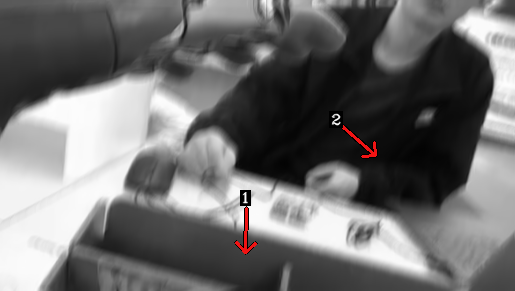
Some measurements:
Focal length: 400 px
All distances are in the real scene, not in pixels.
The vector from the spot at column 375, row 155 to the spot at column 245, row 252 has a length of 0.712 m.
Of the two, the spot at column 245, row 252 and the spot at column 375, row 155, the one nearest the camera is the spot at column 245, row 252.
